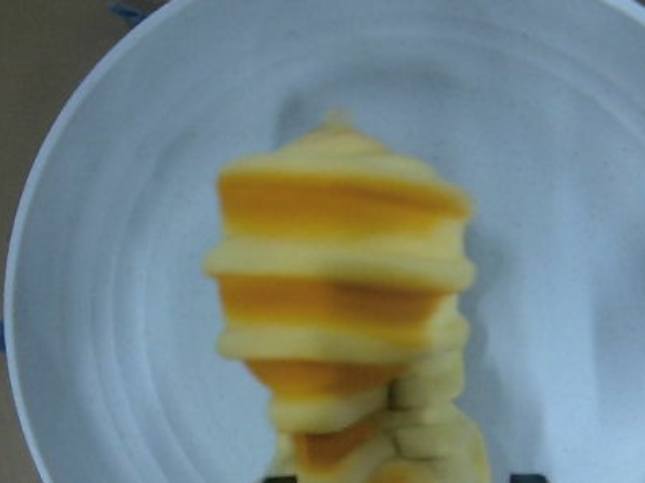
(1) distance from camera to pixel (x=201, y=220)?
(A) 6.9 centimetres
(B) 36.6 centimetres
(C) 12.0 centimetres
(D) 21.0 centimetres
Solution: (D) 21.0 centimetres
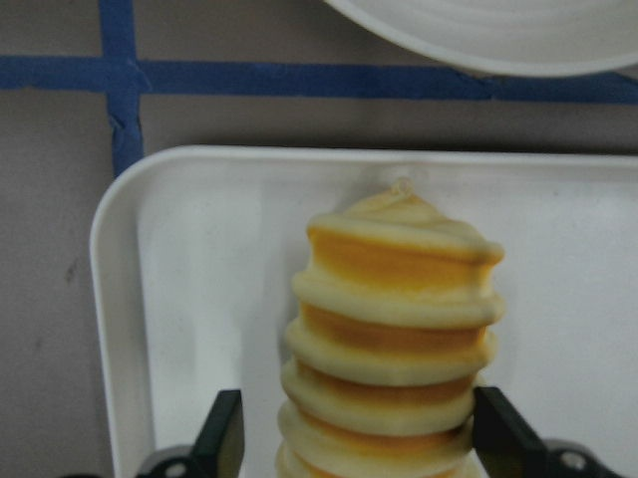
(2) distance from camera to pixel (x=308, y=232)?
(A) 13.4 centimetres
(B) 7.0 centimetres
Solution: (A) 13.4 centimetres
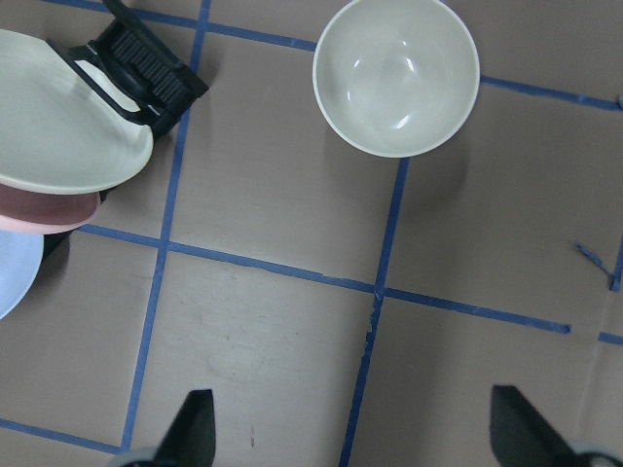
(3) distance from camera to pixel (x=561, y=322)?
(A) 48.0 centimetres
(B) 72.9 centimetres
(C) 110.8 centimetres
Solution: (A) 48.0 centimetres
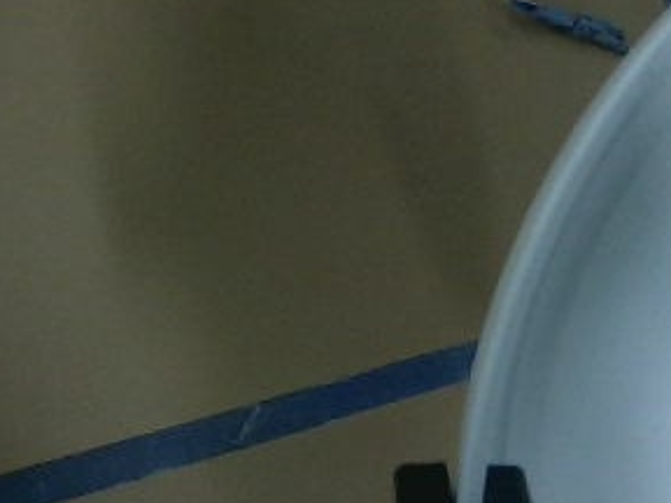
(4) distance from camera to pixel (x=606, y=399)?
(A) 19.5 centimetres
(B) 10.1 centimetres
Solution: (A) 19.5 centimetres
